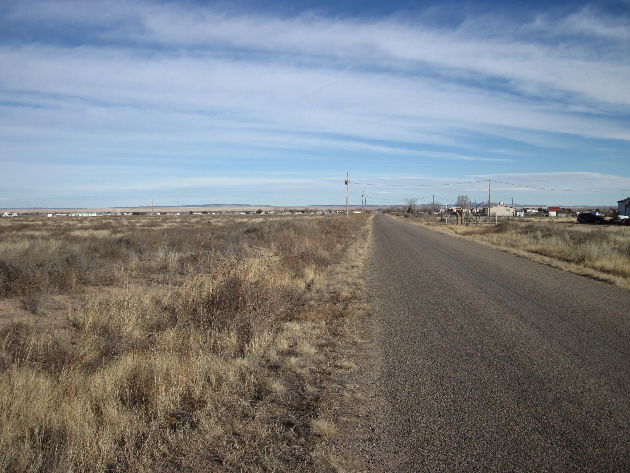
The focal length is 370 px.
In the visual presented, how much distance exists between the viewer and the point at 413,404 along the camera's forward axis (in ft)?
12.7

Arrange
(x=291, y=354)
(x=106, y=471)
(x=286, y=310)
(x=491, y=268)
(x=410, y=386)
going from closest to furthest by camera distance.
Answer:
(x=106, y=471) → (x=410, y=386) → (x=291, y=354) → (x=286, y=310) → (x=491, y=268)

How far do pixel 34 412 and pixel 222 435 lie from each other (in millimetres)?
1847

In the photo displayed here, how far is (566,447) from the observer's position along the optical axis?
10.1ft

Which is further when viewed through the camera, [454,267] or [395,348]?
[454,267]

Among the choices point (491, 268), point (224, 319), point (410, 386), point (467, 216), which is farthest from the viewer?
point (467, 216)

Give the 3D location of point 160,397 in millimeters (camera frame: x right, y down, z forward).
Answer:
(-1554, 1618, 3777)

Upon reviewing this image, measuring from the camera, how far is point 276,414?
3689mm

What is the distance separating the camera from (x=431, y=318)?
7.08 m

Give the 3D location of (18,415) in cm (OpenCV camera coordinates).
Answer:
(-279, 168, 352)

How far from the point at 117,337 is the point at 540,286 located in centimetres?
1012

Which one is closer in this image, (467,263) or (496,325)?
(496,325)

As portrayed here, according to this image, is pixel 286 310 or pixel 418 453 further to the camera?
pixel 286 310

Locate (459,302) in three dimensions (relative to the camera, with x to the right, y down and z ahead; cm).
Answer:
(320, 146, 830)

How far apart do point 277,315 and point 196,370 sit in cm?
297

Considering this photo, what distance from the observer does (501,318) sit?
23.0 ft

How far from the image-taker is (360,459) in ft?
9.89

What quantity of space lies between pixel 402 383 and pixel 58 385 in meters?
3.86

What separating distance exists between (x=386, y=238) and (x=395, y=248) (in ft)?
24.1

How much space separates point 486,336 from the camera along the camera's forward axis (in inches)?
235

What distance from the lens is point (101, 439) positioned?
123 inches

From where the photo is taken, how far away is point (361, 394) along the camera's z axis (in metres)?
4.14

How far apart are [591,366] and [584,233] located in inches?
968
